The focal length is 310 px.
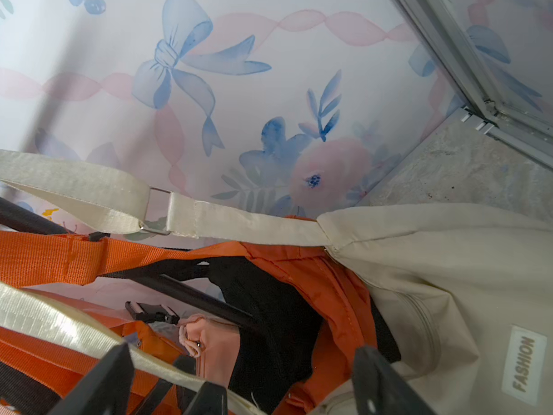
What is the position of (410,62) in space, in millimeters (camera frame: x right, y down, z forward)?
(195, -201, 461)

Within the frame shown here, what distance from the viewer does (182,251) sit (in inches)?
10.58

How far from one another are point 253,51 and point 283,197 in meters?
0.24

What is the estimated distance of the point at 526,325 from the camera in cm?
34.3

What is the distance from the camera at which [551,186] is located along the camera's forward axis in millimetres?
379

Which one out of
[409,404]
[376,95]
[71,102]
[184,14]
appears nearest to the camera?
[409,404]

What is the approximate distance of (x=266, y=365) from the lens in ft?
1.29

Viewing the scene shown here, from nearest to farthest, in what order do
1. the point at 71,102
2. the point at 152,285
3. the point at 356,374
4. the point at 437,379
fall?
the point at 356,374 < the point at 152,285 < the point at 437,379 < the point at 71,102

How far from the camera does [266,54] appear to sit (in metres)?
0.41

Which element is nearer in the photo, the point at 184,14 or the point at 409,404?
the point at 409,404

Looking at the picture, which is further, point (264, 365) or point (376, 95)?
point (376, 95)

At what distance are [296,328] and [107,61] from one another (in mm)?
384

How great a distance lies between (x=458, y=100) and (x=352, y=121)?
17.5 centimetres

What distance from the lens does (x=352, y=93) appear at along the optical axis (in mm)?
468

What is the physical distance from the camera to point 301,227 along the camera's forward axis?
0.27 metres

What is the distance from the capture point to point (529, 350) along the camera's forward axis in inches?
13.18

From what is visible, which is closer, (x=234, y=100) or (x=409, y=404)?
(x=409, y=404)

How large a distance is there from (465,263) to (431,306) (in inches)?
3.56

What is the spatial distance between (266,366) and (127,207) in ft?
0.92

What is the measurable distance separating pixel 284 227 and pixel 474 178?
0.33 m

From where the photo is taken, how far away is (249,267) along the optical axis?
1.021 feet

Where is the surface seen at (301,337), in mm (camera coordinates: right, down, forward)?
(26, 135, 355)

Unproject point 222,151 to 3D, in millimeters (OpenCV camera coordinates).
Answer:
(-88, -83, 474)
